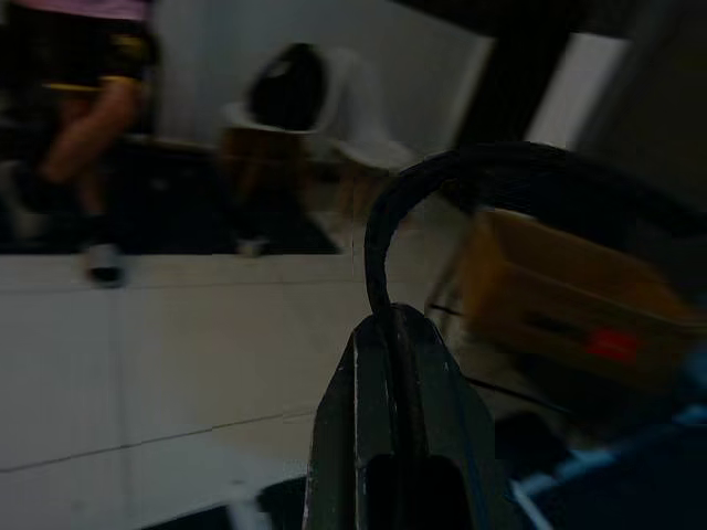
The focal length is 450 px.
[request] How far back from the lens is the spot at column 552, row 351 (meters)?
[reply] 0.863m
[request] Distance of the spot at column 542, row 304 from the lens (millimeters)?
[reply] 822mm
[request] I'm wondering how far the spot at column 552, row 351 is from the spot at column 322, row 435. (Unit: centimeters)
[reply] 89.1cm
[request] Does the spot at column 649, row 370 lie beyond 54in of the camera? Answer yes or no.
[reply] No
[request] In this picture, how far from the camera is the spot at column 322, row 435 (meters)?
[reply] 0.074m
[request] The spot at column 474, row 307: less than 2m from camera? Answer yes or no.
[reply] Yes
